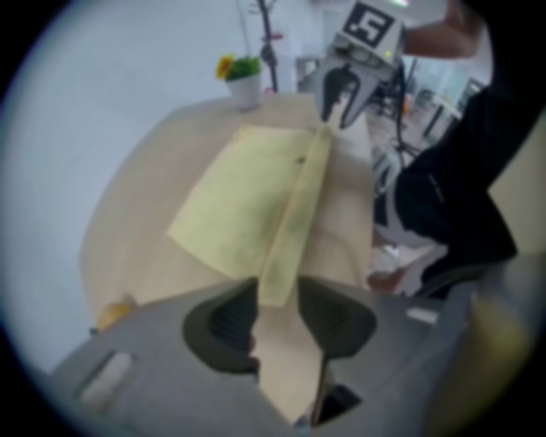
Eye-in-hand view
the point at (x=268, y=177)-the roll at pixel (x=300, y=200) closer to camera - The roll at pixel (x=300, y=200).
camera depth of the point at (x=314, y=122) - 25.4 cm.
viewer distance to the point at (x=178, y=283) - 14.4 cm.
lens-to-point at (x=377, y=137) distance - 128.0 cm.
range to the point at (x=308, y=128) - 24.5 cm.
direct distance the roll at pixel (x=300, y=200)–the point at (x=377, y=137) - 200.1 cm.
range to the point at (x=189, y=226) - 17.9 cm.
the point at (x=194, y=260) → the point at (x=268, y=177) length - 16.6 cm.
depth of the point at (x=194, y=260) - 15.6 cm.
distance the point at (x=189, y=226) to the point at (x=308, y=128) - 30.0 cm.
